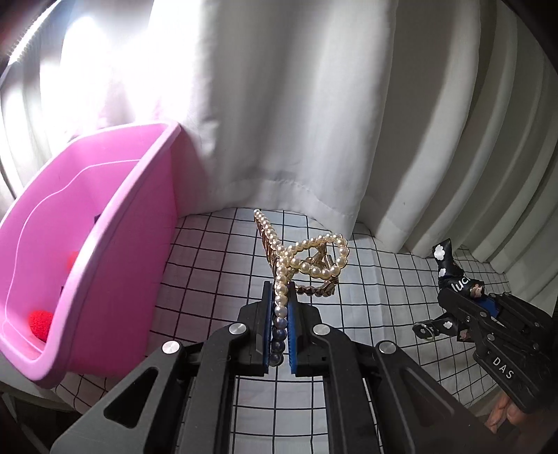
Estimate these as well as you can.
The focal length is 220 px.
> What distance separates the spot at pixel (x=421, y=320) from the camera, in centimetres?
29.3 cm.
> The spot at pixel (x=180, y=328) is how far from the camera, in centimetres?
24.7 cm.
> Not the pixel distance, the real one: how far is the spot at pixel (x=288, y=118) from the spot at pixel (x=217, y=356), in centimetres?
34.1 cm.
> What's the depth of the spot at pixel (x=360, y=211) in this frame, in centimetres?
42.8 cm.
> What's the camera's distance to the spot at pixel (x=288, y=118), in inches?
12.4 in.
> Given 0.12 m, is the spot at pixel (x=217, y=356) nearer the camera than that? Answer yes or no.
Yes.
